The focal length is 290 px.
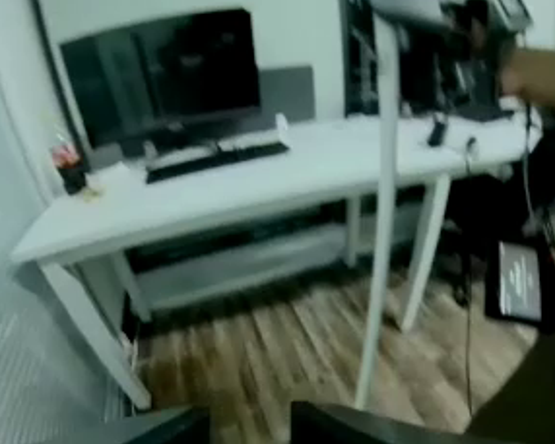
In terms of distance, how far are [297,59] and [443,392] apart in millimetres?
1511

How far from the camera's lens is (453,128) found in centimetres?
115.9

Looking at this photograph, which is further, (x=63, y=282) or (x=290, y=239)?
(x=290, y=239)

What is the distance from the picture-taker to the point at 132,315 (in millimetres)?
1302

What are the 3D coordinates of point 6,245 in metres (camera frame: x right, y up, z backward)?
(-0.678, -0.034, -0.564)

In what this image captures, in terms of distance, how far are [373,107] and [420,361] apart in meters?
1.25

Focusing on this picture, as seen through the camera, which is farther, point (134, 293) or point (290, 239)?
point (290, 239)

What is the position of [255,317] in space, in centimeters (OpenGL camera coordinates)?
(-10.1, -44.1, -130.1)

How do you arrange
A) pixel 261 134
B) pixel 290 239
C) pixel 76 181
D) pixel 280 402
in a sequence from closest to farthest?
1. pixel 76 181
2. pixel 280 402
3. pixel 261 134
4. pixel 290 239

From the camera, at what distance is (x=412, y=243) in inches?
68.69

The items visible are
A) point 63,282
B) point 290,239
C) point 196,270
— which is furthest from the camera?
point 290,239

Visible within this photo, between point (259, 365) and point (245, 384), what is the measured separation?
0.10 meters

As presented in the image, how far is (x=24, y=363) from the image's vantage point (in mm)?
484

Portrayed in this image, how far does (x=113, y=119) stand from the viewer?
2.906 feet

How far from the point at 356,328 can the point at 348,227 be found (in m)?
0.52

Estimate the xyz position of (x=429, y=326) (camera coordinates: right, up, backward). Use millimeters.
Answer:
(688, -446, -1180)

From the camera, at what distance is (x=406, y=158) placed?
83.1cm

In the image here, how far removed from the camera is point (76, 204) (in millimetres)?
742

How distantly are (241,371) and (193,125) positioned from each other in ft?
3.10

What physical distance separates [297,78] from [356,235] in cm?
80.4

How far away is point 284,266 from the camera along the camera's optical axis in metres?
1.54

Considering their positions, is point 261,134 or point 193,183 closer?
point 193,183

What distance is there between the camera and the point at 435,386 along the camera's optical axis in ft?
3.02
